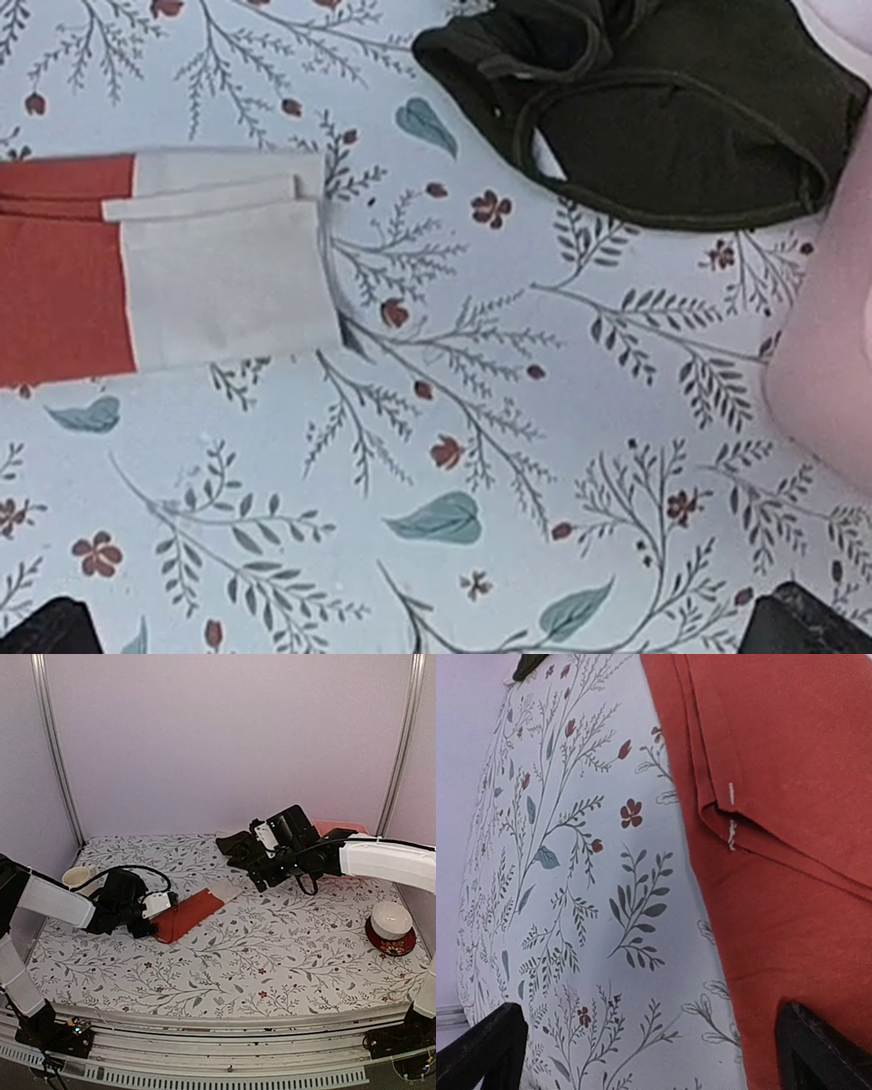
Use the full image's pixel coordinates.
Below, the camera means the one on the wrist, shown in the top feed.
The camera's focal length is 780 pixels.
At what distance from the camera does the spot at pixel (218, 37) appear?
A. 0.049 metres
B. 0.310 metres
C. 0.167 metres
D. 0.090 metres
B
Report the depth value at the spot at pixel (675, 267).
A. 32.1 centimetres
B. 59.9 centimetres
A
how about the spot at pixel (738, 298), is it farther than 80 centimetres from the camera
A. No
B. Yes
A
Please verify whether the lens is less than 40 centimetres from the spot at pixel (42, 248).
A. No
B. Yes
B
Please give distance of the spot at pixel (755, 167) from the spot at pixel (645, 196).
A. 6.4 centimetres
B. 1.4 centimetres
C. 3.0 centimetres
A
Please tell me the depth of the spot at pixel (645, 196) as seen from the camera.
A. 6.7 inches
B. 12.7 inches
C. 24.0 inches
B
